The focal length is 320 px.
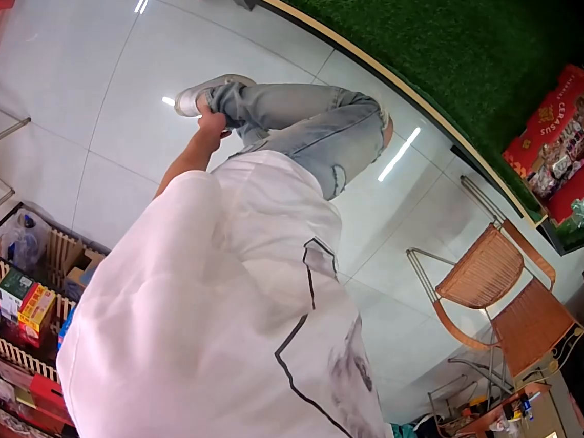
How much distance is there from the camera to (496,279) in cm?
130.9

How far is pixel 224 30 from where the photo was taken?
1.06 m

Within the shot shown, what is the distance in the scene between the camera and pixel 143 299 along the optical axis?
6.25 inches

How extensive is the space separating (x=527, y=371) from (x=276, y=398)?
1.55 m

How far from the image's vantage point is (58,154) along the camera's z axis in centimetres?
128.8

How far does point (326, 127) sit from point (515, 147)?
0.59m

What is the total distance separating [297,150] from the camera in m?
0.51

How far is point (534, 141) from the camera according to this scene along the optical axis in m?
0.66

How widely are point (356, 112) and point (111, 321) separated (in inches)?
23.22

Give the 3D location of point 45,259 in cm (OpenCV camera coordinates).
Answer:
(-155.2, 24.1, 152.6)

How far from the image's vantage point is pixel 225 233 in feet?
1.27

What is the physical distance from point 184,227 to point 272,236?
18.6cm

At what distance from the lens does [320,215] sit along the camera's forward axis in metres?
0.49

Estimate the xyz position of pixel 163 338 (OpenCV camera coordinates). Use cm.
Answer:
(-6.4, 6.0, 14.1)

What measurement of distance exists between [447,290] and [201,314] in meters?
1.42

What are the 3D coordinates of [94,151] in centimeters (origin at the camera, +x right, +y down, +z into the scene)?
(-94.7, -34.6, 128.3)

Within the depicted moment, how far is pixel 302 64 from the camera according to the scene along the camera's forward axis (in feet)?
3.80
